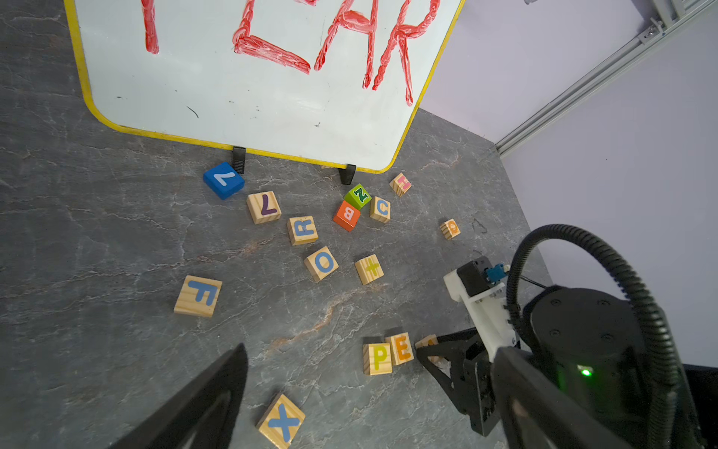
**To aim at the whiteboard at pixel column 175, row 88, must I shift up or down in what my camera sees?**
up

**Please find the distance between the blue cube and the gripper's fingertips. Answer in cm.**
26.3

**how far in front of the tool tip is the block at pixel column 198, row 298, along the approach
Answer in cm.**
11.3

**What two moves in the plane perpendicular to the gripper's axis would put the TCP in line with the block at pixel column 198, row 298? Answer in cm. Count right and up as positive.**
[-14.9, -7.4]

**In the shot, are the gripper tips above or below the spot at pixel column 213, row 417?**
above

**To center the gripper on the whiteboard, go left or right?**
left

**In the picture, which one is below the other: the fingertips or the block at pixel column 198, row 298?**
the fingertips

